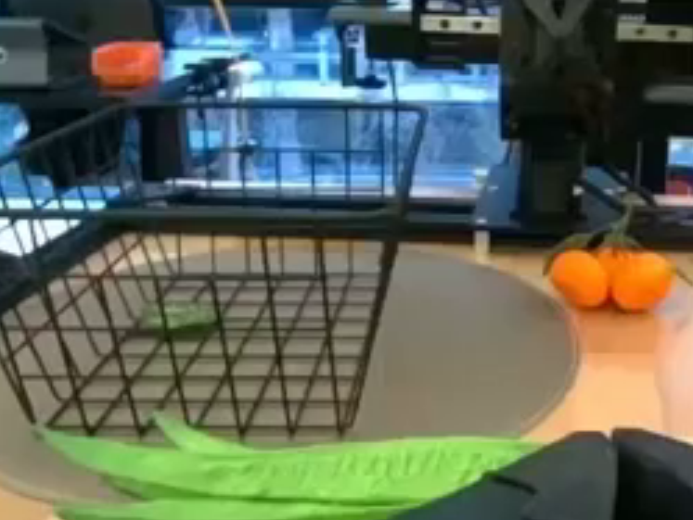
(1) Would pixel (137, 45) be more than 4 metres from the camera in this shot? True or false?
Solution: false
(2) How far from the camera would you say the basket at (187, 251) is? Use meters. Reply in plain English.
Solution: Roughly 0.779 metres.
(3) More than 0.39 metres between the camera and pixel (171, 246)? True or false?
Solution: true
